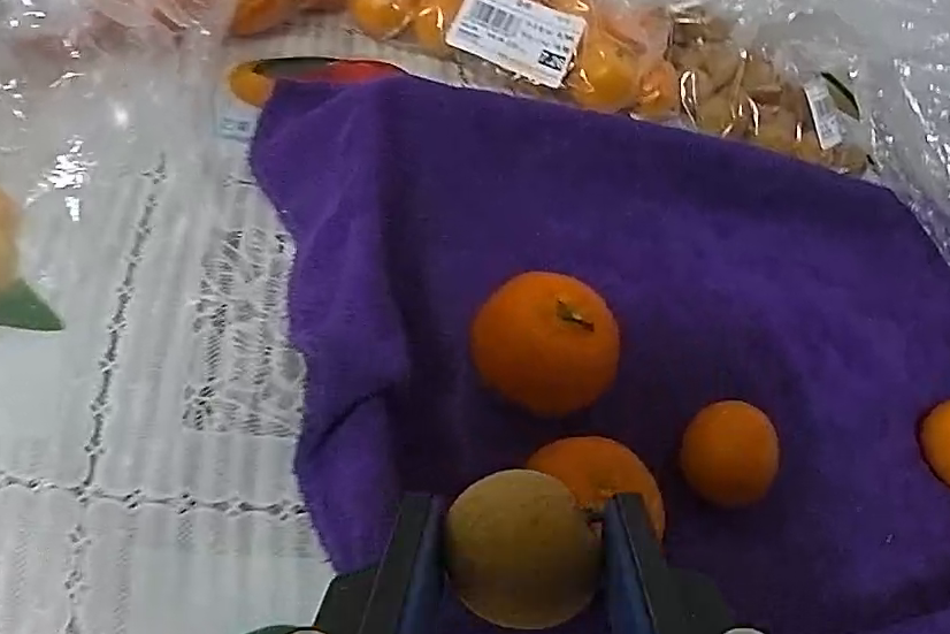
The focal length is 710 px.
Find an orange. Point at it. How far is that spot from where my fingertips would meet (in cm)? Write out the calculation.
Where the fingertips would meet: at (519, 519), depth ≈ 13.1 cm
Orange: at (727, 451), depth ≈ 19.8 cm
Forward = object depth − fingertip depth = 19.8 − 13.1 = 6.7 cm
Right of the fingertips ≈ 6.0 cm
Down from the fingertips ≈ -0.1 cm
Straight-line distance = √(forward² + right² + down²) = √(6.7² + 6.0² + (-0.1)²) = 9.0 cm
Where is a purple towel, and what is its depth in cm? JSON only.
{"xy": [784, 285], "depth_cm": 29.1}
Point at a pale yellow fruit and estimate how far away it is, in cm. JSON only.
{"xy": [522, 555], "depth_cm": 10.9}
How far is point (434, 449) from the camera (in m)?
0.191
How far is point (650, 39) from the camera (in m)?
0.328
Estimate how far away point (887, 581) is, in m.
0.217
